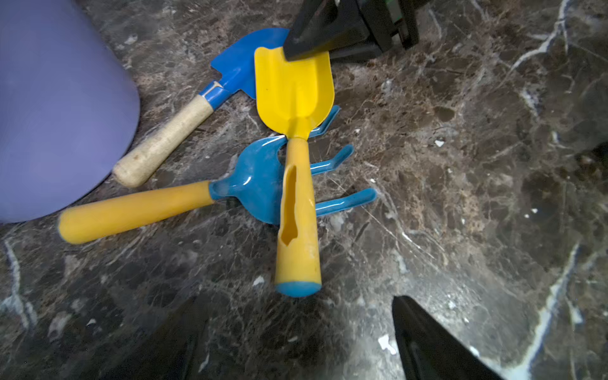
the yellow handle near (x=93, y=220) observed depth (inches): 5.7
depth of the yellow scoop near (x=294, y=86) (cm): 19.3
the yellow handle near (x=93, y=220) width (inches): 0.9
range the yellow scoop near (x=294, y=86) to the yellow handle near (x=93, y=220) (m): 0.178
